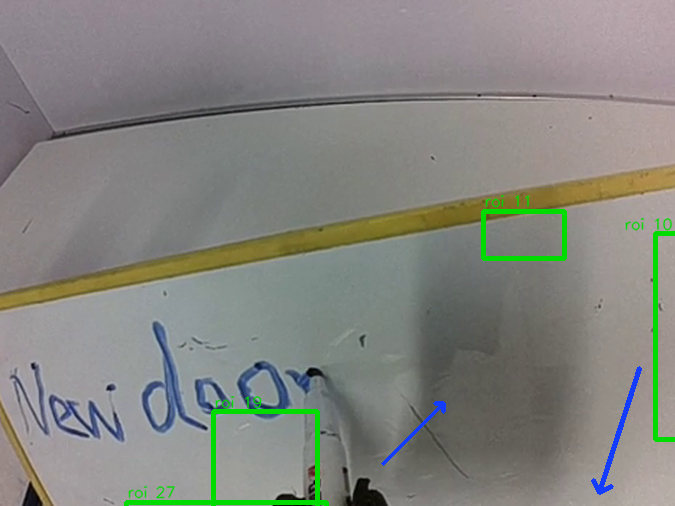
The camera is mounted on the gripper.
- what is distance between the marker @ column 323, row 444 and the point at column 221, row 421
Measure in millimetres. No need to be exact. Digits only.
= 55
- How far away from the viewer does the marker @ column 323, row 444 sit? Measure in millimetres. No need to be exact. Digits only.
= 109
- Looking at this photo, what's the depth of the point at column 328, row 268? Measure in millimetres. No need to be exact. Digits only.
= 132
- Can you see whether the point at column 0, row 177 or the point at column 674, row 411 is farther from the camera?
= point at column 0, row 177
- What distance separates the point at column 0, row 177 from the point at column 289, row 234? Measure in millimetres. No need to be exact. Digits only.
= 784
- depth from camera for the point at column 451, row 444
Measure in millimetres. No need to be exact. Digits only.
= 142
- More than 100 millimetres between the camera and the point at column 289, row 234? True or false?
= True.
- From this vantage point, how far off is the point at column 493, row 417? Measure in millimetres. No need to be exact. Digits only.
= 138
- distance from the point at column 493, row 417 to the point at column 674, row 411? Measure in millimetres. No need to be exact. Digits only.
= 62
